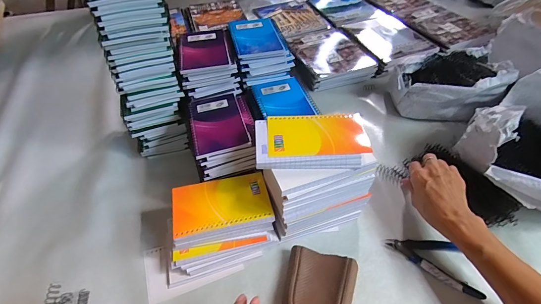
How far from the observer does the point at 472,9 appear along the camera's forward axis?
1.025 m

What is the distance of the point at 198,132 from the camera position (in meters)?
0.447

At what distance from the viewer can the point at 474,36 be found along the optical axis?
2.409ft

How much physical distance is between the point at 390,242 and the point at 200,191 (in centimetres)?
28.3

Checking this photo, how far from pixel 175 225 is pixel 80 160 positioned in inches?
12.28

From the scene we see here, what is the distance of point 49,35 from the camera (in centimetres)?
101.6

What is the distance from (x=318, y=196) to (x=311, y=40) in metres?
0.510

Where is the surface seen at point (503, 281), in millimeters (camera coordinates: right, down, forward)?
(264, 146, 332)

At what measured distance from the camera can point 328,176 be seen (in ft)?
1.189

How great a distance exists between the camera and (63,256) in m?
0.424

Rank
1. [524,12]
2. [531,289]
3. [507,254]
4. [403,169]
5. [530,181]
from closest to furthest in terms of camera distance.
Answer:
[531,289], [507,254], [530,181], [403,169], [524,12]

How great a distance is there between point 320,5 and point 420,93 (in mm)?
507

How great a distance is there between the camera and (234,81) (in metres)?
0.517

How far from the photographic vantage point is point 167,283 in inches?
15.69

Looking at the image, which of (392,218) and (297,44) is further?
(297,44)

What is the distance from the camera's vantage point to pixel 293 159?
36.3 cm

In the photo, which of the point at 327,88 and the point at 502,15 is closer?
the point at 327,88

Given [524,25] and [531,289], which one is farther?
[524,25]

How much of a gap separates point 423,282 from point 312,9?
2.619ft

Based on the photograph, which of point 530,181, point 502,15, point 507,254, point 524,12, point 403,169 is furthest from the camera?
point 502,15

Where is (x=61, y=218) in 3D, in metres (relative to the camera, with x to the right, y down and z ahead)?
(-0.335, 0.106, 0.472)

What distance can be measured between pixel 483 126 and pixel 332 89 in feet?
1.055

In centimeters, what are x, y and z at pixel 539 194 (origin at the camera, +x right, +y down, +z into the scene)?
(36.0, 5.7, 39.3)
